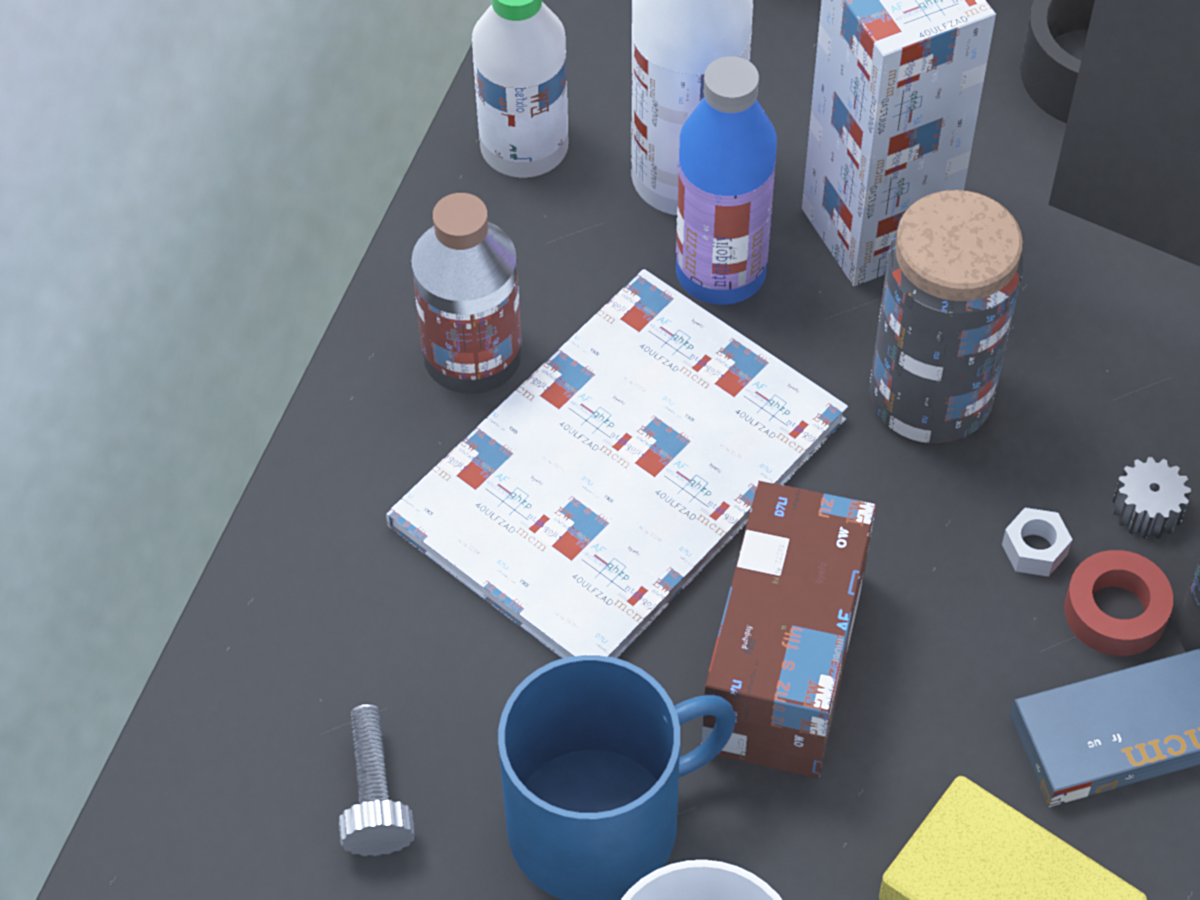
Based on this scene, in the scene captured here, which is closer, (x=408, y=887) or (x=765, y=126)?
(x=408, y=887)

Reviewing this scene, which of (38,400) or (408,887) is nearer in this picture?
(408,887)

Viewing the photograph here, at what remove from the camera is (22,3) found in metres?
1.373

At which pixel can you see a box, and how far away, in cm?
(1113, 728), 131.1 cm

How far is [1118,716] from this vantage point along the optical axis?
131.5 centimetres

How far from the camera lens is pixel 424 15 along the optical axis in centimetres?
207.2

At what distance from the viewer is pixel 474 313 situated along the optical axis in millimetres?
1391

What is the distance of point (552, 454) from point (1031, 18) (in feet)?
1.401

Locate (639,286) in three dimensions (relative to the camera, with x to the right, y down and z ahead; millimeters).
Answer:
(24, -98, 1482)

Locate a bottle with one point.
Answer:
[725,187]

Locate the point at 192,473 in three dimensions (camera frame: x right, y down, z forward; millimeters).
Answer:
(-304, 18, 1844)

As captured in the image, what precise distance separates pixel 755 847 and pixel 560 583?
7.27 inches

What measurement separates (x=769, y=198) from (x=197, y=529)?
2.121 ft

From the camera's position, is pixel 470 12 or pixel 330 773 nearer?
pixel 330 773

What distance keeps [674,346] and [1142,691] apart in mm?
339

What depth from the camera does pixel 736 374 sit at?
144.6 centimetres

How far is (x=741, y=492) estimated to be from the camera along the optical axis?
140.2cm

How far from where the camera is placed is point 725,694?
1266 mm

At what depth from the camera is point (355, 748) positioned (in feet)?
4.295
